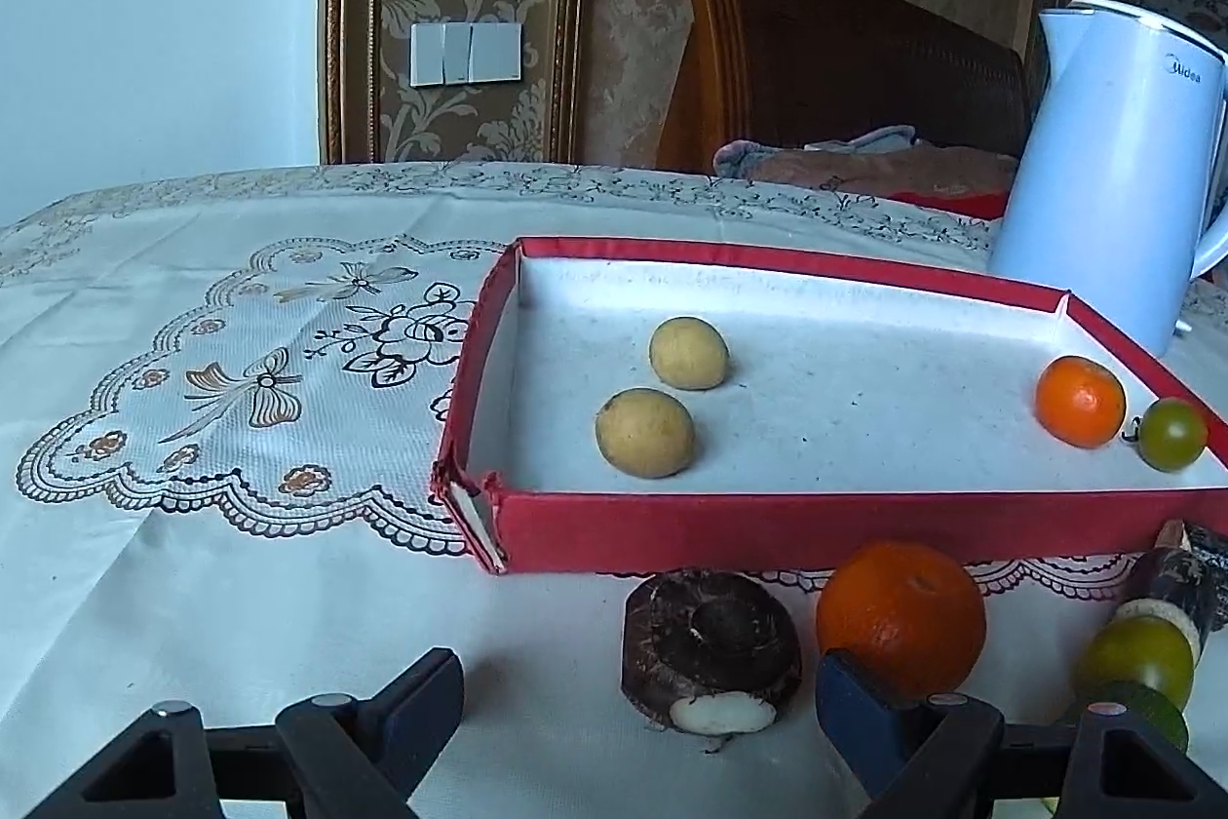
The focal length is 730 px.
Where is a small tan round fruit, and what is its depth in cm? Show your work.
Location: (645, 433)
Edges: (595, 433), (693, 433)
Apparent size = 693 - 595 = 98 px
Actual size ~ 3.1 cm
Depth = focal length * actual size / apparent size = 730 * 3.1 / 98 = 23.1 cm
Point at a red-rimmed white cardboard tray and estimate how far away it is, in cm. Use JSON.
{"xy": [872, 407], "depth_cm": 29.1}
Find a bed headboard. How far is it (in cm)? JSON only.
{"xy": [796, 55], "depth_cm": 120.9}
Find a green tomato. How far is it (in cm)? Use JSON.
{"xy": [1170, 438], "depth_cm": 26.3}
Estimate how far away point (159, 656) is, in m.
0.16
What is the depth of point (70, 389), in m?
0.26
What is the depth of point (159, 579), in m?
0.18
